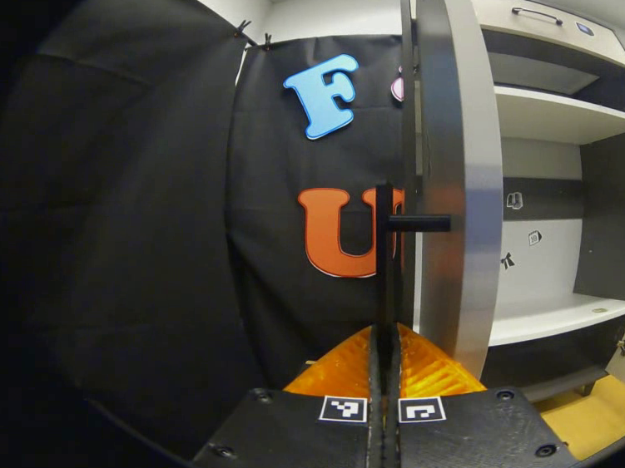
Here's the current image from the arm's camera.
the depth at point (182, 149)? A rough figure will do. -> Approximately 0.64 m.
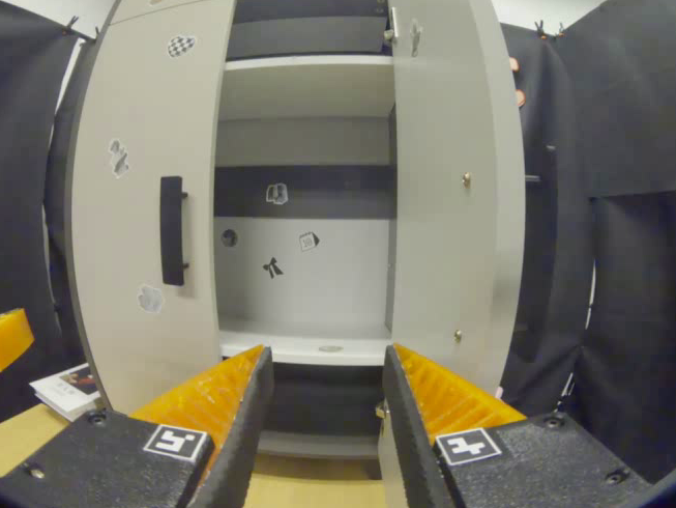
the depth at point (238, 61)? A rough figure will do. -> Approximately 0.37 m.
